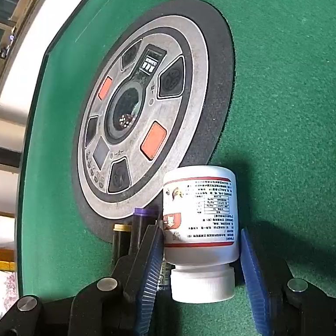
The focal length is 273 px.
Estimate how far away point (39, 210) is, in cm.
37.1
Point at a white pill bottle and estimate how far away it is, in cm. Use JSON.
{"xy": [201, 231], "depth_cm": 11.3}
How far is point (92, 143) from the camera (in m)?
0.274
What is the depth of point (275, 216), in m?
0.130
